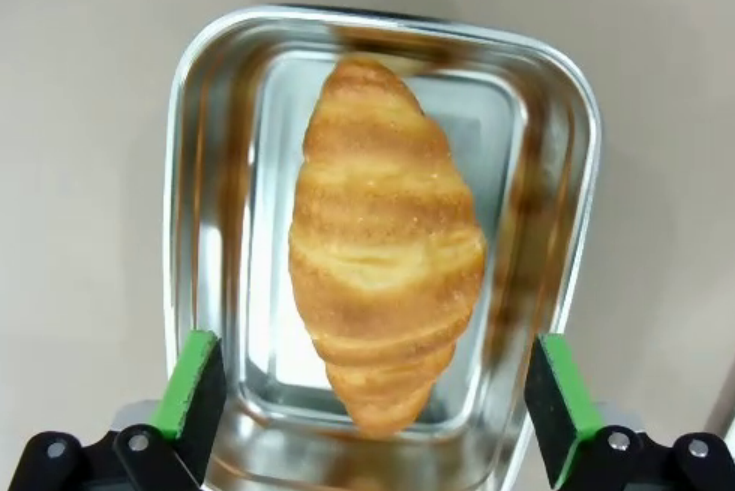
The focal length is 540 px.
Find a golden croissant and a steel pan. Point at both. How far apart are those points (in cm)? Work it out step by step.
Golden croissant: pixel (384, 239), depth ~ 16.7 cm
Steel pan: pixel (185, 262), depth ~ 17.3 cm
Difference in the image plane ~ 6.8 cm
Depth difference = 17.3 - 16.7 = 0.6 cm
Straight-line distance = sqrt(difference in the image plane**2 + depth difference**2) = sqrt(6.8**2 + 0.6**2) = 6.8 cm
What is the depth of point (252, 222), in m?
0.212
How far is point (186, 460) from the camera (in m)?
0.093
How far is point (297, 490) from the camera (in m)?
0.196
